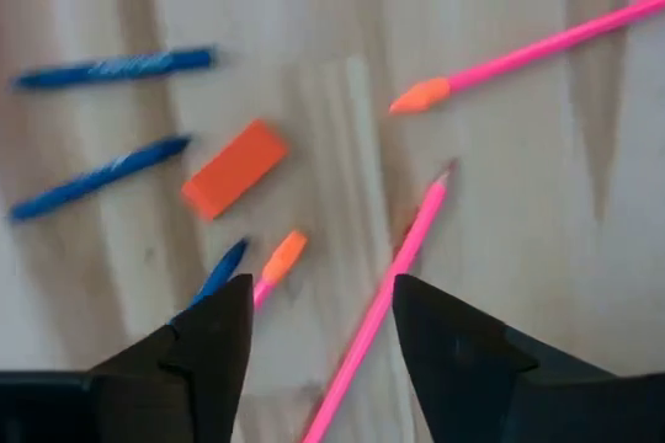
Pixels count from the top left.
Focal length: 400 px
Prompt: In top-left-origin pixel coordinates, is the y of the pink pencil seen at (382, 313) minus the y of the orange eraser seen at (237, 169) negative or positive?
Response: Positive.

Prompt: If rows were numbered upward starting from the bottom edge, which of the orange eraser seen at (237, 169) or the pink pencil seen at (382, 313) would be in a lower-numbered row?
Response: The pink pencil.

